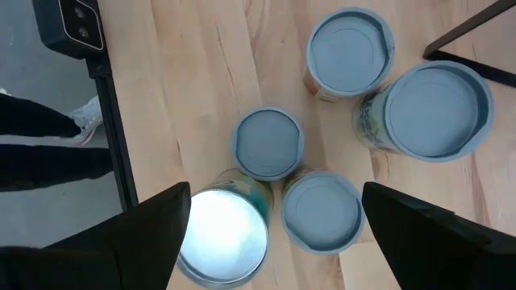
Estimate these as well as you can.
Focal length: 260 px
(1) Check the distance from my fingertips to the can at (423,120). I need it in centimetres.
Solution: About 12.5 centimetres straight-line.
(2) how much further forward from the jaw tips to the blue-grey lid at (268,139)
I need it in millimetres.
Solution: I'd say 124 millimetres.
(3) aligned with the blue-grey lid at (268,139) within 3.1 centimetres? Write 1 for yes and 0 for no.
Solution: 1
